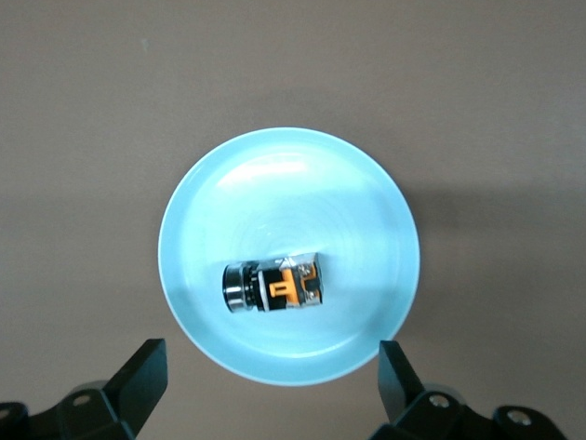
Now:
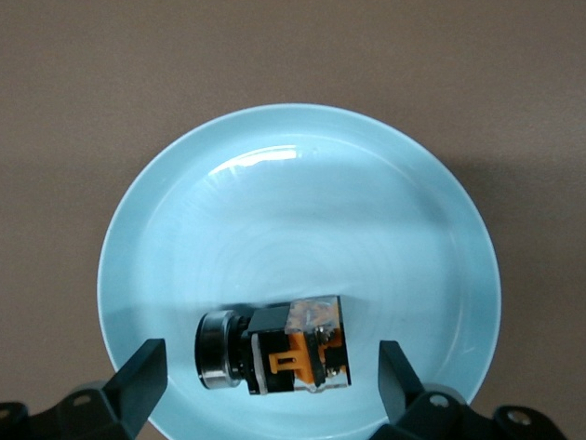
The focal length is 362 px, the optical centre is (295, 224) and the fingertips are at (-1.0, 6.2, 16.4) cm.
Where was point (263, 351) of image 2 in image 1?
[265, 282]
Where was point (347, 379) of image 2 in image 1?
[319, 299]
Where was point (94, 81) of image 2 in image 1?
[154, 116]
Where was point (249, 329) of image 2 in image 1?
[257, 269]
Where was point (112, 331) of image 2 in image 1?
[168, 281]
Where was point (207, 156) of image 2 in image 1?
[229, 162]
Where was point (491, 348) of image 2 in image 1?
[411, 296]
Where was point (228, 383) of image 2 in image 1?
[245, 308]
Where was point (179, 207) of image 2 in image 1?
[209, 196]
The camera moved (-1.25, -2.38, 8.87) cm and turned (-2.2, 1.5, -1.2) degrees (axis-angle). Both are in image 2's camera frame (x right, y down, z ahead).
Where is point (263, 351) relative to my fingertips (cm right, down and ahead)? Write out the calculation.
Match in image 1: (265, 282)
Lens distortion: small
Corrected for the turn = (265, 282) rotated by (2.2, -1.5, 1.2) degrees = (255, 267)
Shift in y = 267 - 351 = -84 px
Pixels from centre = 267 - 224 = 43 px
Depth = (focal length × move down - pixels from centre × move ahead) / shift = (362 × (-2.38) - 43 × 8.87) / (-84) = (-861.56 - 381.41) / (-84) = -1242.97 / (-84) = 14.8 cm
Right of the camera = (x - centre x) × depth / focal length = (263 - 295) × 14.8 / 362 = -1.3 cm
Down from the camera = (y - centre y) × depth / focal length = (351 - 224) × 14.8 / 362 = 5.2 cm
From the fingertips = (right, down, depth) - fingertips = (-1.3, 5.2, 14.8) - (-1.0, 6.2, 16.4) = (-0.3, -1.0, -1.6) cm
Would the fingertips close on that exact spot? maybe
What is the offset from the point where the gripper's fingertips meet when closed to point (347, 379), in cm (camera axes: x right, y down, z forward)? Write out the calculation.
Match in image 1: (319, 299)
Lens distortion: small
Corrected for the turn = (319, 299) rotated by (2.2, -1.5, 1.2) degrees = (308, 285)
Shift in y = 285 - 379 = -94 px
Pixels from centre = 285 - 224 = 61 px
Depth = (focal length × move down - pixels from centre × move ahead) / shift = (362 × (-2.38) - 61 × 8.87) / (-94) = (-861.56 - 541.07) / (-94) = -1402.63 / (-94) = 14.9 cm
Right of the camera = (x - centre x) × depth / focal length = (347 - 295) × 14.9 / 362 = 2.1 cm
Down from the camera = (y - centre y) × depth / focal length = (379 - 224) × 14.9 / 362 = 6.4 cm
From the fingertips = (right, down, depth) - fingertips = (2.1, 6.4, 14.9) - (-1.0, 6.2, 16.4) = (3.1, 0.2, -1.5) cm
Would the fingertips close on that exact spot? maybe
